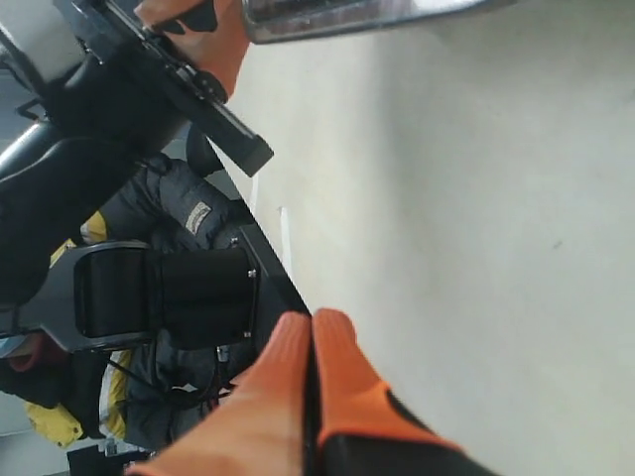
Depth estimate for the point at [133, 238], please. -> 1026 mm.
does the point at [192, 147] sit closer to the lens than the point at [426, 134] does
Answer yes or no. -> No.
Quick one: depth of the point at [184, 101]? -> 251 mm.
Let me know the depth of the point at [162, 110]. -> 264 mm.
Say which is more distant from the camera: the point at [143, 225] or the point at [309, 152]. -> The point at [143, 225].
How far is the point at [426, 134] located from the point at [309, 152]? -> 161 mm.
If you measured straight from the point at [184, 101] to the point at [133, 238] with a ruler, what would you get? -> 842 mm.
